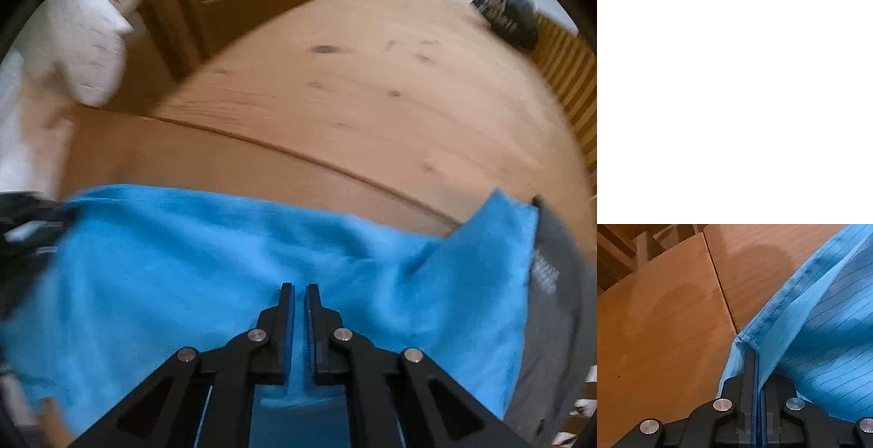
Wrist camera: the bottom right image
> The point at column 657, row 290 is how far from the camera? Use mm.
181
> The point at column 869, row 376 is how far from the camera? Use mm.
103
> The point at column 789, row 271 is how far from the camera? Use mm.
152
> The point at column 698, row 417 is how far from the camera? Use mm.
77
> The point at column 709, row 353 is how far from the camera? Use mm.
158
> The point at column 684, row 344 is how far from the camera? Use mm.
165
